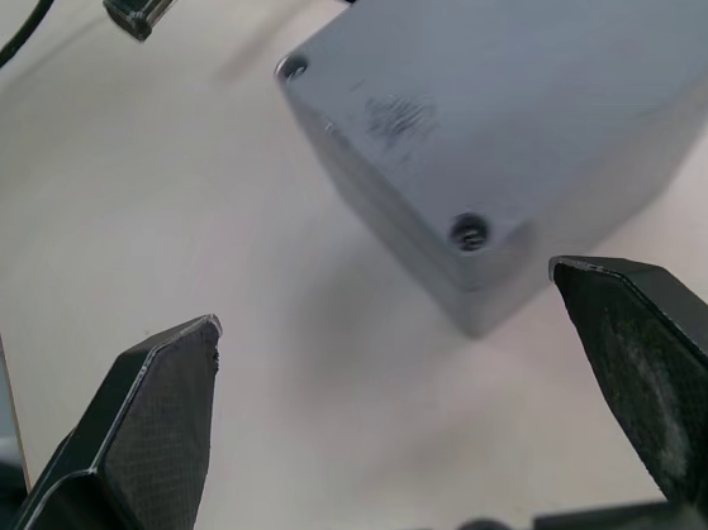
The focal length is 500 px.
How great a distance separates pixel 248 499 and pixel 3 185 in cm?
16.3

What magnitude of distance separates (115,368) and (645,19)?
0.393 feet

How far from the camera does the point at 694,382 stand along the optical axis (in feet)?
0.206

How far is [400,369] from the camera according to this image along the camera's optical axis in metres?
0.136

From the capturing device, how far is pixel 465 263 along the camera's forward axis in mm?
92

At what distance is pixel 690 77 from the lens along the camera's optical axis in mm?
94

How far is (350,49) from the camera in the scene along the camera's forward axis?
11.4cm

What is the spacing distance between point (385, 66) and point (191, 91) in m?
0.113

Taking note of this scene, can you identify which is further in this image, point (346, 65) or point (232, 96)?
point (232, 96)

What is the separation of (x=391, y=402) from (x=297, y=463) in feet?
0.098

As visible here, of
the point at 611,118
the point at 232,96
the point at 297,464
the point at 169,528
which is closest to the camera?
the point at 169,528

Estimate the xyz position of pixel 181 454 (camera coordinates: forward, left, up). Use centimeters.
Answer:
(7.8, 2.8, -3.0)

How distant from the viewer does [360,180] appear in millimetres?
121

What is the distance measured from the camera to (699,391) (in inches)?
2.44

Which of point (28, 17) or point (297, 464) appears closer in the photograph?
point (297, 464)

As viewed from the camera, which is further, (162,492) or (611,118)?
(611,118)

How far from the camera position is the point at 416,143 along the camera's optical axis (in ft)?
0.330

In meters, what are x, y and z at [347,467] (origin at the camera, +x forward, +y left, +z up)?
(0.127, 0.002, -0.052)

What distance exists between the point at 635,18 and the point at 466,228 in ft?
0.194

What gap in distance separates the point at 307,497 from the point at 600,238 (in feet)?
0.341

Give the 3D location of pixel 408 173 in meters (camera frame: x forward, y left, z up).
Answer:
(0.098, -0.011, 0.018)

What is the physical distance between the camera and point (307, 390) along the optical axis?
137 mm

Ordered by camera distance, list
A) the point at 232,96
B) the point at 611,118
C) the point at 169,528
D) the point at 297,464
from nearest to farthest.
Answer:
the point at 169,528 → the point at 611,118 → the point at 297,464 → the point at 232,96
